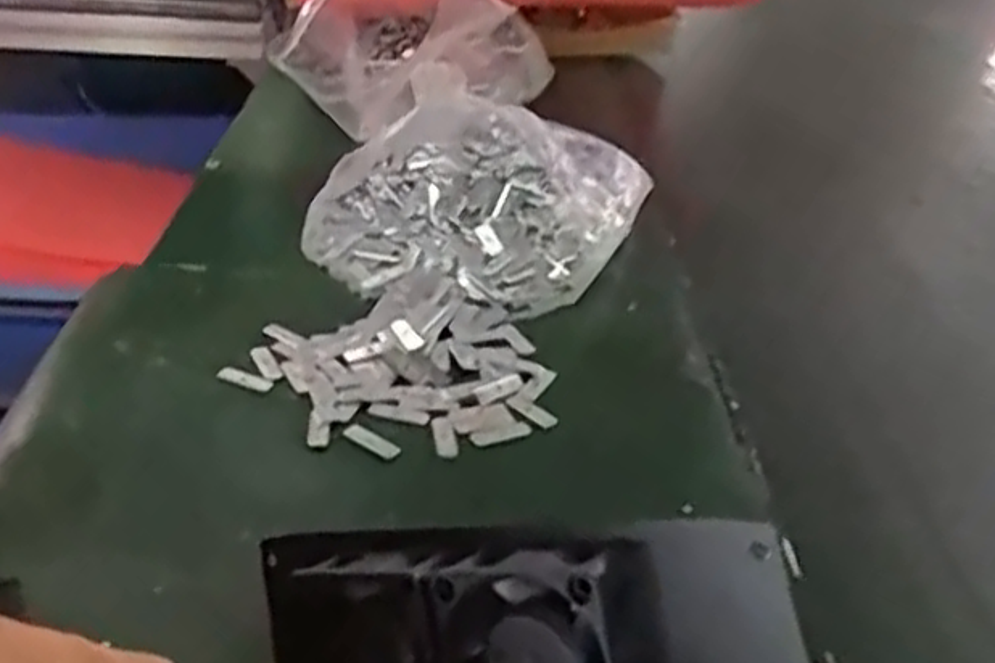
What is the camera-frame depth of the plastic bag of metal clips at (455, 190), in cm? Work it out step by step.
Opposite edges: (309, 203), (643, 203)
Actual span across the line of sight ≈ 18.4 cm
Span in pixels = 643 - 309 = 334 px
Focal length ≈ 1010 px
Distance = focal length * actual span / span in pixels = 1010 * 18.4 / 334 = 55.6 cm
